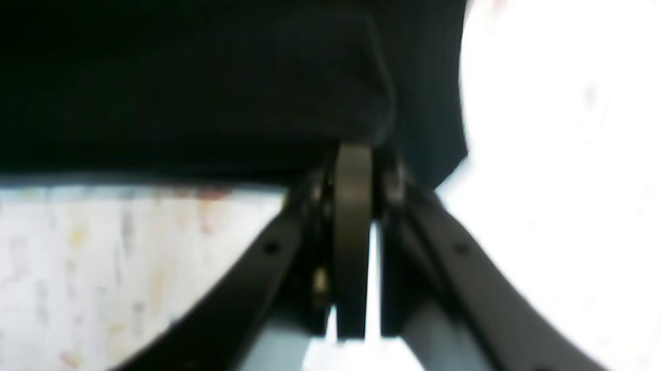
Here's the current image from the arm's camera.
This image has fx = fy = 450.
- Estimate depth: pixel (155, 259). Measure in cm. Digits only.
= 23.0
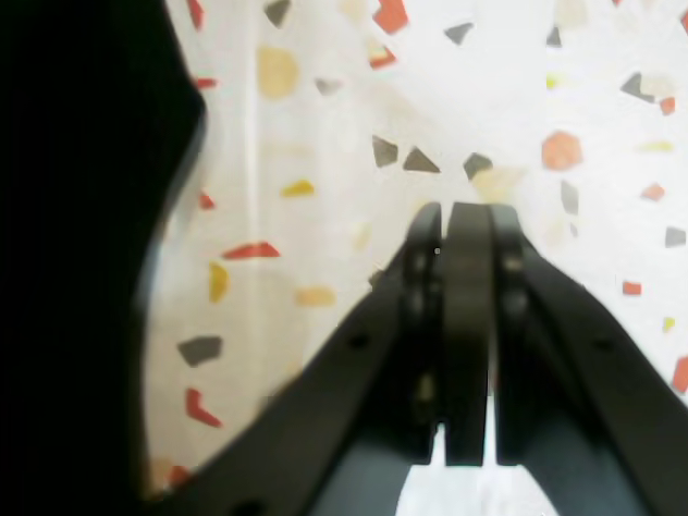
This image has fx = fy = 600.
- Estimate depth: pixel (589, 84). Measure in cm. Digits only.
= 17.3
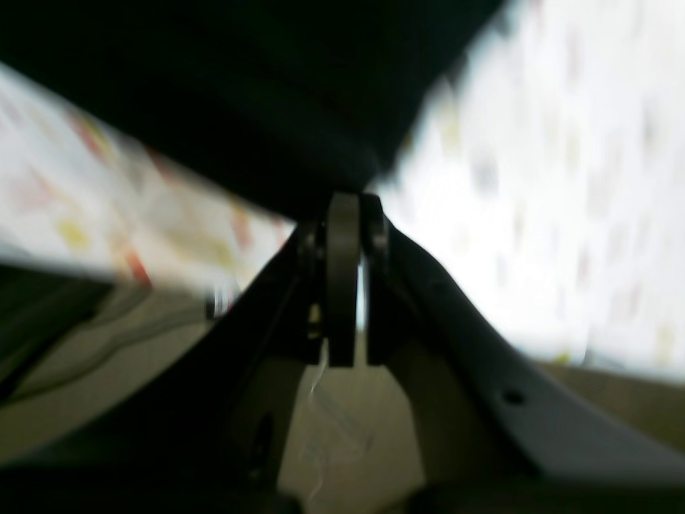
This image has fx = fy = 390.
- Estimate depth: pixel (551, 140). Measure in cm. Digits only.
= 17.8
